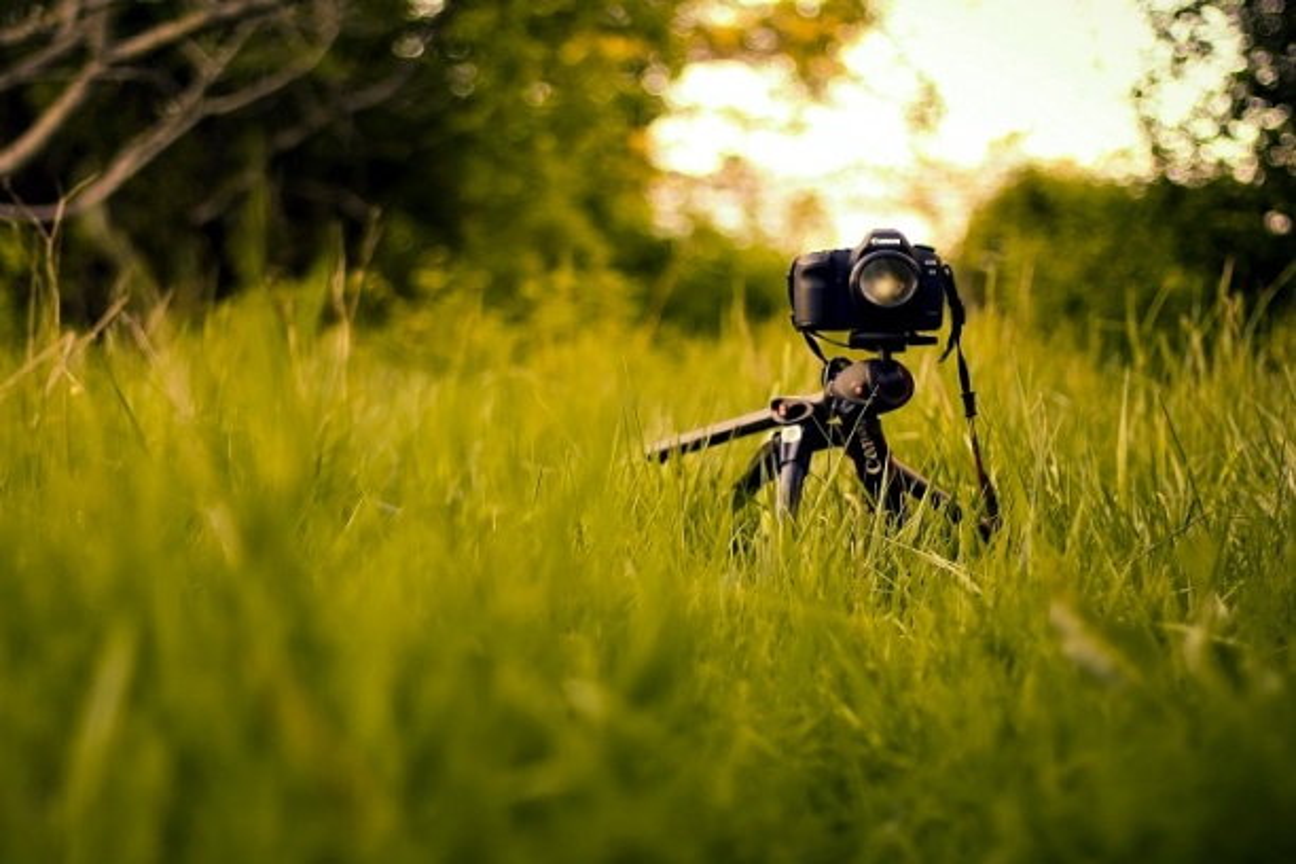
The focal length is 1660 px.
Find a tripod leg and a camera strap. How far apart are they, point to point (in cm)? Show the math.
Tripod leg: at (877, 466), depth ≈ 161.6 cm
Camera strap: at (968, 397), depth ≈ 158.7 cm
Difference across the image ≈ 10.7 cm
Depth difference = 161.6 − 158.7 = 2.9 cm
Distance = √(difference across the image² + depth difference²) = √(10.7² + 2.9²) = 11.1 cm
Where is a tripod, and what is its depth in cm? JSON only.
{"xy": [824, 430], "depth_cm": 167.7}
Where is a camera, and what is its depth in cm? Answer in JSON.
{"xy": [871, 291], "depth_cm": 157.7}
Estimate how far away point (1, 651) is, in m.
1.15
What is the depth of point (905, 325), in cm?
158.8
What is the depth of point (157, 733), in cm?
104.8
